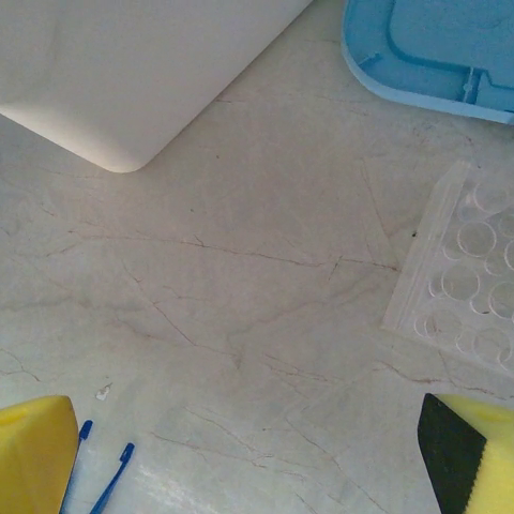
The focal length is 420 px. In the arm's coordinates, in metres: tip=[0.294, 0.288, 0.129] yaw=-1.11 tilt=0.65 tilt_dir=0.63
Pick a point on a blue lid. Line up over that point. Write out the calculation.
Blue lid: at (507, 61)
Spot straight below the gripper: (278, 371)
Gap right in the picture ≈ 0.116 m
Gap up in the picture ≈ 0.147 m
Picture right, in the arm's axes = (cos(yaw), sin(yaw)) = (cos(-1.11), sin(-1.11)) = (0.445, -0.896)
Picture up, in the arm's axes = (-sin(yaw), cos(yaw)) = (0.896, 0.445)
Move = gap right × picture right + gap up × picture up = 0.116 × (0.445, -0.896) + 0.147 × (0.896, 0.445) = (0.183, -0.039) m
Goal = tip + move = (0.294, 0.288) + (0.183, -0.039) = (0.477, 0.249) m
Distance to move = √(0.183² + (-0.039)²) = 0.187 m
Lined up before the move (within 0.02 m)? 0.187 ≥ 0.02, so no
